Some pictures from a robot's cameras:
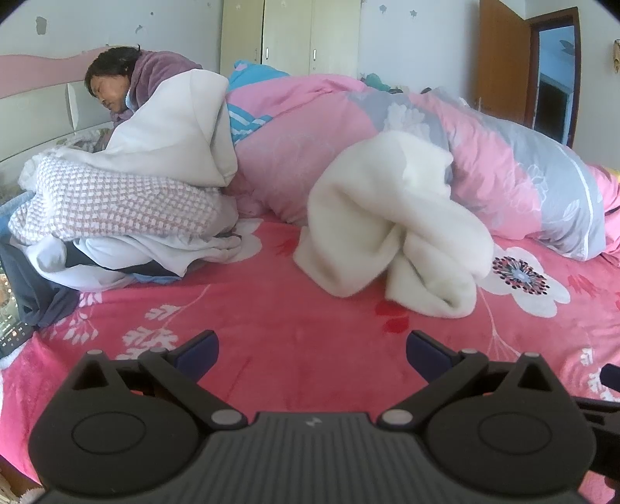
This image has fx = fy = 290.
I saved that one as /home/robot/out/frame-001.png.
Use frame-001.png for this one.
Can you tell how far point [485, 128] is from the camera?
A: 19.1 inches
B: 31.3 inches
A
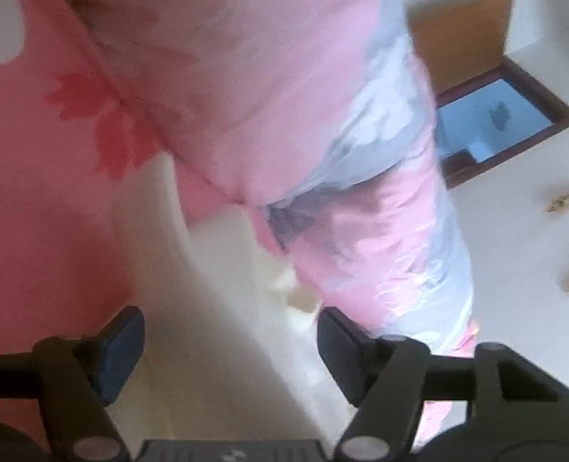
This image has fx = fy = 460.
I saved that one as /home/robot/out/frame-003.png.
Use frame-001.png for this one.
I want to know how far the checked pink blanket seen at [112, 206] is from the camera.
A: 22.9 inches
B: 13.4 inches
B
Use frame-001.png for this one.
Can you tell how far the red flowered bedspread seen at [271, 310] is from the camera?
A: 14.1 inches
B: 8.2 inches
A
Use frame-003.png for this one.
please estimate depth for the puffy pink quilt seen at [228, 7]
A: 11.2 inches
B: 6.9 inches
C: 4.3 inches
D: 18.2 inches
A
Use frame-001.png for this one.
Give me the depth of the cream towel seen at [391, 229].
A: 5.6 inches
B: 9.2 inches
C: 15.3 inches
C
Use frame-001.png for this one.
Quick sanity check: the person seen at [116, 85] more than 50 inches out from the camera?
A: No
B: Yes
A
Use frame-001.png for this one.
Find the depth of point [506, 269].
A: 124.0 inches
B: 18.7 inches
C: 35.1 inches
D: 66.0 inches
B
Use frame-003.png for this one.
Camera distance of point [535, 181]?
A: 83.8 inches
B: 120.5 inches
A
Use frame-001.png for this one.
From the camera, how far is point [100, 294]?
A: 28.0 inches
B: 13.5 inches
B
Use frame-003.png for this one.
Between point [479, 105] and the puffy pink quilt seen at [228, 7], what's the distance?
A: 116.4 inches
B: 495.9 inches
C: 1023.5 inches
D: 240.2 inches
A
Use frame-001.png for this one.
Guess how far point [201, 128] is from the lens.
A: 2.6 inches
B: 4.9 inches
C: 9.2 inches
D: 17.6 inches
D
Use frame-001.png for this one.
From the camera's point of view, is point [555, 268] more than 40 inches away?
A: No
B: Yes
A
